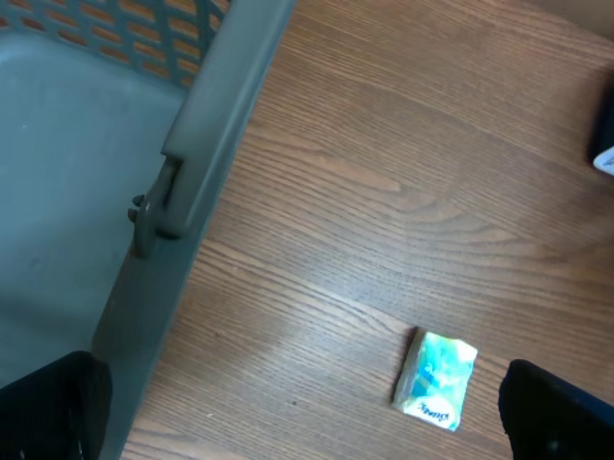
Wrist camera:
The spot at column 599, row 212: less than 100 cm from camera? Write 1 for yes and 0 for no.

1

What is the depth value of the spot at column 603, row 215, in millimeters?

432 mm.

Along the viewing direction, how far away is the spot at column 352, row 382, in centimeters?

38 cm.

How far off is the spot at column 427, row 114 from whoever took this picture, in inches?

17 in.

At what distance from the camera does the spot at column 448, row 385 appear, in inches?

14 in.

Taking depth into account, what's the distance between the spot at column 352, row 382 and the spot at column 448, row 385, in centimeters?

8 cm.

